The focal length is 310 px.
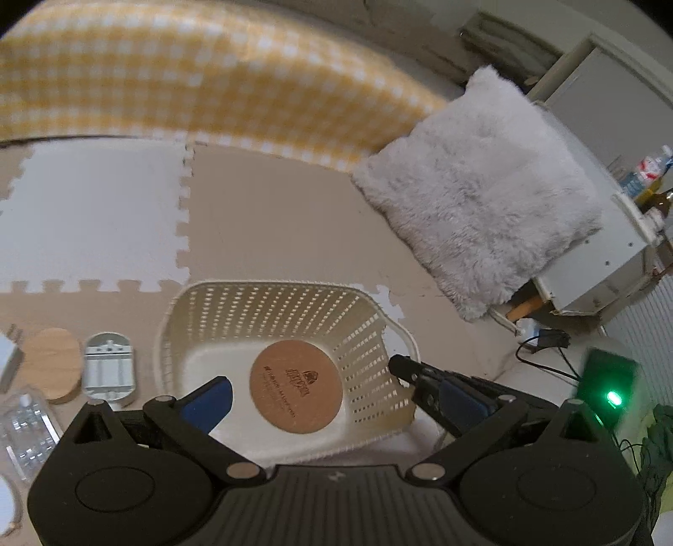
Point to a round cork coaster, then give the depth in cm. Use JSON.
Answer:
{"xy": [296, 384], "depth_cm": 30.3}

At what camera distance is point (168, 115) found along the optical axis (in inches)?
14.57

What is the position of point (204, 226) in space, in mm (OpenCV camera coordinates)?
(-166, -101, 366)

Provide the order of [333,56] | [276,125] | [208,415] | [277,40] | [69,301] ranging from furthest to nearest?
1. [276,125]
2. [333,56]
3. [277,40]
4. [69,301]
5. [208,415]

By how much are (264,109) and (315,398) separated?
1.414 ft

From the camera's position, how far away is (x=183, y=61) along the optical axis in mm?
289

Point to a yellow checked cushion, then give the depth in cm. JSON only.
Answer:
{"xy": [189, 76], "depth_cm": 31.5}

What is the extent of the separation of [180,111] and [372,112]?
1.044 ft

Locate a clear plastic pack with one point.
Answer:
(25, 429)

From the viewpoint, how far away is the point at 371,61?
0.42 meters

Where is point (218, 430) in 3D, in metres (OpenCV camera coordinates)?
(-0.105, 0.111, 0.250)

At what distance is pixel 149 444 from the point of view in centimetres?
8.1

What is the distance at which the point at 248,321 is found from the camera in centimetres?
28.5

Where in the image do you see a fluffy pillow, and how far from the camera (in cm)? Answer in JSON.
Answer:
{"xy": [483, 210], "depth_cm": 44.0}

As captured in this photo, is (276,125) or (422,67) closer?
(276,125)

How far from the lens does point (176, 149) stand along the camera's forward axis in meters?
0.41

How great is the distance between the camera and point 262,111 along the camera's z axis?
0.42 meters

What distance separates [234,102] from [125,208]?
229mm

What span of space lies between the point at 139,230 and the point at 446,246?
450 millimetres

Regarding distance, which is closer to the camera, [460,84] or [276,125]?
[276,125]

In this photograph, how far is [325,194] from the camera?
52.3 centimetres

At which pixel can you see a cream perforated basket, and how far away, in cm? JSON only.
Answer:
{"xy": [268, 294], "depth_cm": 25.8}
